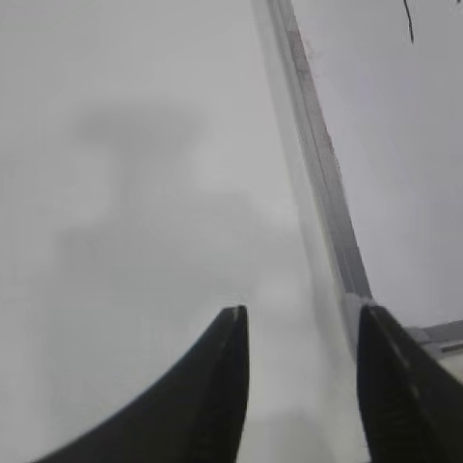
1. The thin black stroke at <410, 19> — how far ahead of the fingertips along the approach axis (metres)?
About 0.345 m, forward only.
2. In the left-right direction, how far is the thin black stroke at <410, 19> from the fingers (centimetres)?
Should be 9.5 cm right.
